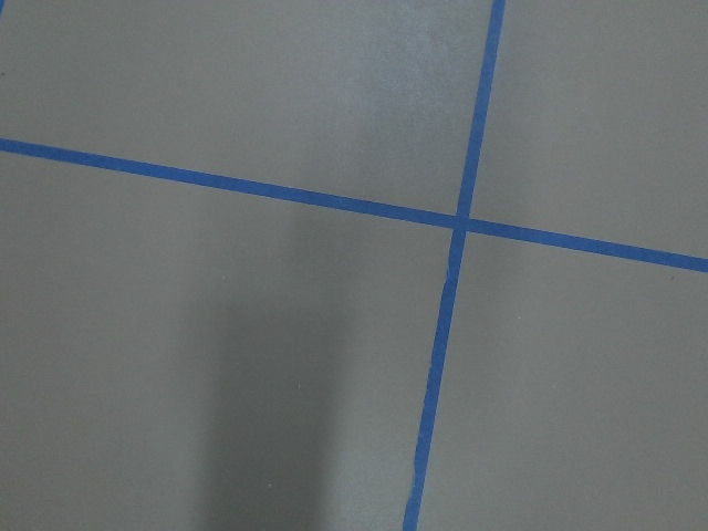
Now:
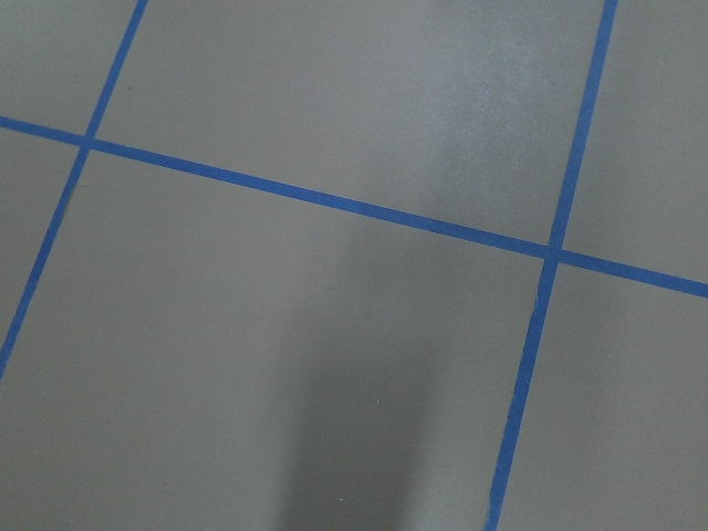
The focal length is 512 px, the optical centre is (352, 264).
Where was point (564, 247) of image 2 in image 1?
[472, 216]
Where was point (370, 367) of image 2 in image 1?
[288, 352]
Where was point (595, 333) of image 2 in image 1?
[505, 298]
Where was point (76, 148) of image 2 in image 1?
out of view
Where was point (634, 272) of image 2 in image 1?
[538, 236]
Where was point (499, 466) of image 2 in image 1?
[421, 435]
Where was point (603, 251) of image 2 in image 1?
[508, 217]
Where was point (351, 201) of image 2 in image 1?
[256, 184]
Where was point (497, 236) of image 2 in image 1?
[406, 209]
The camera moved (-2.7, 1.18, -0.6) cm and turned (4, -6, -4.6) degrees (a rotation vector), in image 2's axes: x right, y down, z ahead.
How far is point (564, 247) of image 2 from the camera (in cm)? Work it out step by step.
In image 1: (472, 216)
Lens distortion: small
With the camera's turn undone = (472, 216) rotated by (-4, 6, 4.6) degrees = (532, 263)
Disparity in x = 532 − 564 = -32 px
Pixels from centre = 532 − 352 = 180 px
Depth = (focal length × move right − pixels from centre × move ahead) ÷ disparity = (512 × (-2.7) − 180 × (-0.6)) ÷ (-32) = (-1382.4 − (-108)) ÷ (-32) = -1274.4 ÷ (-32) = 39.8 cm
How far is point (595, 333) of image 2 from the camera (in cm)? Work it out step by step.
In image 1: (505, 298)
Lens distortion: small
With the camera's turn undone = (505, 298) rotated by (-4, 6, 4.6) degrees = (562, 351)
Disparity in x = 562 − 595 = -33 px
Pixels from centre = 562 − 352 = 210 px
Depth = (focal length × move right − pixels from centre × move ahead) ÷ disparity = (512 × (-2.7) − 210 × (-0.6)) ÷ (-33) = (-1382.4 − (-126)) ÷ (-33) = -1256.4 ÷ (-33) = 38.1 cm
